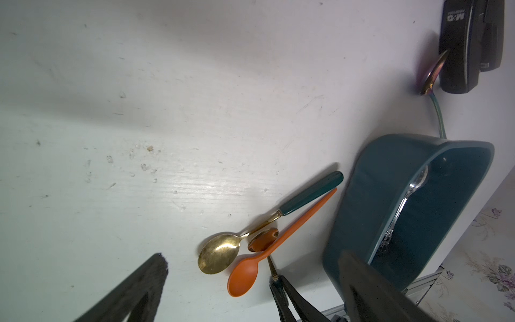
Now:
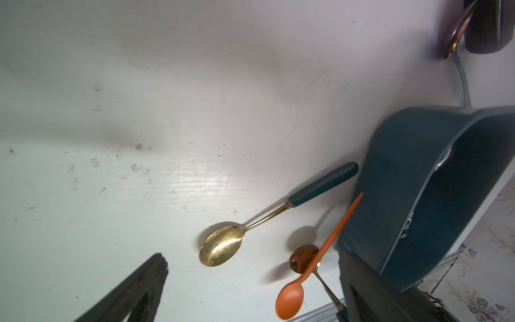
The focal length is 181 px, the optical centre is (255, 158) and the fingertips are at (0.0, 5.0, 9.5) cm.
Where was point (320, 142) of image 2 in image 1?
[311, 157]
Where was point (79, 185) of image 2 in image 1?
[92, 179]
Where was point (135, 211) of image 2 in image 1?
[139, 207]
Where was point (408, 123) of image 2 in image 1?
[388, 147]
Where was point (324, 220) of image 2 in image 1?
[312, 232]
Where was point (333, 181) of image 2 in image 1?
[321, 189]
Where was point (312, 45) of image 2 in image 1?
[308, 74]
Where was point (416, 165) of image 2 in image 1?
[393, 186]
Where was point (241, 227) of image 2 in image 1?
[236, 236]
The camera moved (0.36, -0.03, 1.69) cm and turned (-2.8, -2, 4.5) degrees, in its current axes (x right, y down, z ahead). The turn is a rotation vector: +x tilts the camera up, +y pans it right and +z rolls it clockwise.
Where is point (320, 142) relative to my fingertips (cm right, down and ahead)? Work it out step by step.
In image 1: (311, 157)
Lens distortion: small
With the camera's turn undone = (311, 157) rotated by (2.8, 2, -4.5) degrees = (318, 143)
Parallax in x = 318 - 320 = -2 px, too small to triangulate
Depth by eye: about 17.7 cm
Right of the camera = (x - centre x) * depth / focal length = (320 - 255) * 17.7 / 181 = 6.4 cm
Down from the camera = (y - centre y) * depth / focal length = (142 - 158) * 17.7 / 181 = -1.6 cm
From the fingertips = (right, down, depth) - fingertips = (6.4, -1.6, 17.7) - (0.0, 5.0, 9.5) = (6.4, -6.6, 8.2) cm
Would the fingertips close on that exact spot? no
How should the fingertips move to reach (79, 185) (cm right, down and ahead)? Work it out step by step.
In image 1: (92, 179)
Lens distortion: small
With the camera's turn undone = (92, 179) rotated by (2.8, 2, -4.5) degrees = (106, 182)
Parallax in x = 106 - 79 = 27 px
Pixels from centre = 106 - 255 = -149 px
Depth = (focal length * move right - pixels from centre * move ahead) / parallax = (181 * 0.36 - (-149) * 1.69) / 27 = (65.16 - (-251.81)) / 27 = 316.97 / 27 = 11.7 cm
Right of the camera = (x - centre x) * depth / focal length = (79 - 255) * 11.7 / 181 = -11.4 cm
Down from the camera = (y - centre y) * depth / focal length = (185 - 158) * 11.7 / 181 = 1.7 cm
From the fingertips = (right, down, depth) - fingertips = (-11.4, 1.7, 11.7) - (0.0, 5.0, 9.5) = (-11.4, -3.3, 2.2) cm
Would the fingertips close on that exact spot? no
